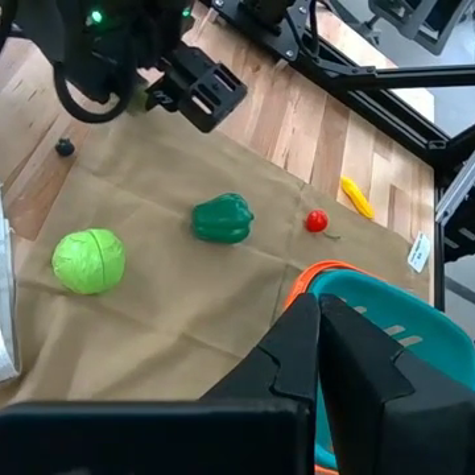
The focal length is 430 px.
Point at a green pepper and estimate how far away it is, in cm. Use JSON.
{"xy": [222, 217], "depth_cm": 39.3}
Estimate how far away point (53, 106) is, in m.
0.378
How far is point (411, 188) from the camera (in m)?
0.652
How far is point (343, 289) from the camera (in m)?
0.386
